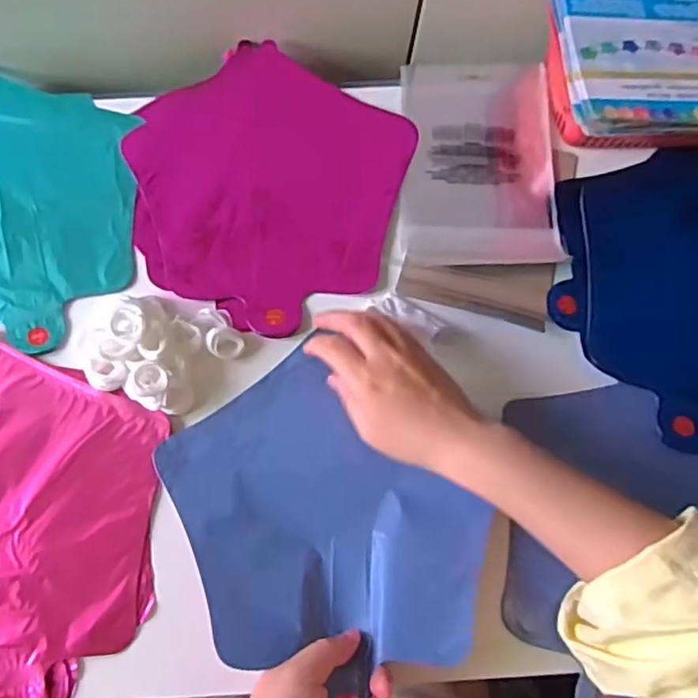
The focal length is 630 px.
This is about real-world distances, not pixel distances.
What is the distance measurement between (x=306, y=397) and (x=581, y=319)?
225mm

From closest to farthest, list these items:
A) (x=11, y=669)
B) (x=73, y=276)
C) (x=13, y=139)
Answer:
(x=11, y=669), (x=73, y=276), (x=13, y=139)

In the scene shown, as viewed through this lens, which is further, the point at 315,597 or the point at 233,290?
the point at 233,290

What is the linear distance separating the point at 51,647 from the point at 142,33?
561 millimetres

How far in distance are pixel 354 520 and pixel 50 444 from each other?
22.5cm

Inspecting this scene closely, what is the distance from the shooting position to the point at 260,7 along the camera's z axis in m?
0.660

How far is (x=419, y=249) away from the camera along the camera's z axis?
52.0 centimetres

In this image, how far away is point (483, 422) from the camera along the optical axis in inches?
15.68

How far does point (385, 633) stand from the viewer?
0.385m

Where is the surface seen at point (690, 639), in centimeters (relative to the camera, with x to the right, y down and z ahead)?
(17.0, 14.7, 31.7)

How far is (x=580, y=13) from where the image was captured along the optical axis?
0.498 m

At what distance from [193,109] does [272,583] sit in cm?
40.2

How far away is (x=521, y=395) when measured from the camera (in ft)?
1.560

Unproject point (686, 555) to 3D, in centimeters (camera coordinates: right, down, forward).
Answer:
(17.0, 10.6, 32.4)

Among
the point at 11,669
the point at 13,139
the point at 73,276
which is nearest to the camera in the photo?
the point at 11,669

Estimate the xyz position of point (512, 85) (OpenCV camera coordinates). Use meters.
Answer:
(0.148, -0.240, 0.623)

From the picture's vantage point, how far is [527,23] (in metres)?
0.677

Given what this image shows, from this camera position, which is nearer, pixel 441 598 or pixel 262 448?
pixel 441 598

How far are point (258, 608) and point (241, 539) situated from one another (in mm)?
48

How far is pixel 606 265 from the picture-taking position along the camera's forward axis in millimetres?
524

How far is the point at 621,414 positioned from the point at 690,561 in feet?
0.566

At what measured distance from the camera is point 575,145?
0.576 meters

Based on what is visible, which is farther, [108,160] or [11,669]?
[108,160]
